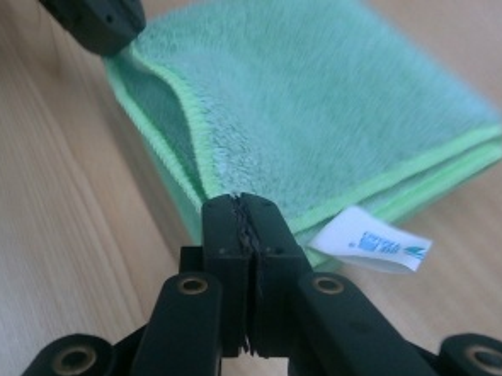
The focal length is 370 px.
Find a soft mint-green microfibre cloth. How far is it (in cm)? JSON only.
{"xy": [290, 106], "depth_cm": 17.1}
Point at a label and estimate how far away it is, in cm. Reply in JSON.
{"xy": [358, 239], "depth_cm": 12.2}
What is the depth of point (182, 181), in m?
0.14
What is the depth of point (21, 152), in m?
0.17
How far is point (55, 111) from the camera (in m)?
0.18
